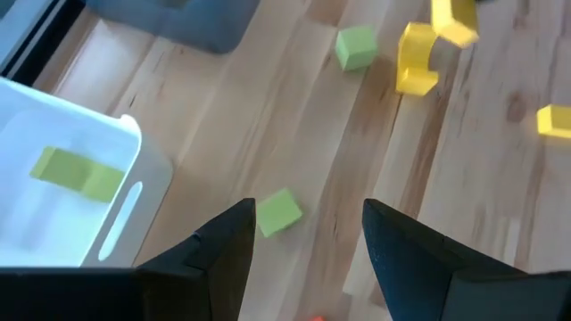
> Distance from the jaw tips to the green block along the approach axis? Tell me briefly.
0.122 m more.
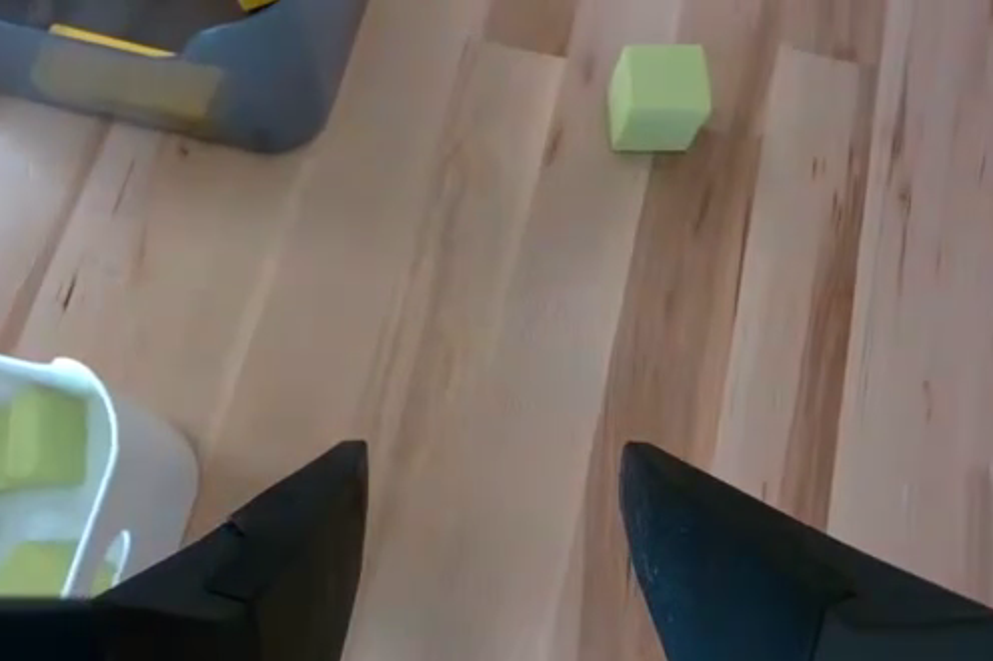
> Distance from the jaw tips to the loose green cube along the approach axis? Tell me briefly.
0.166 m more.
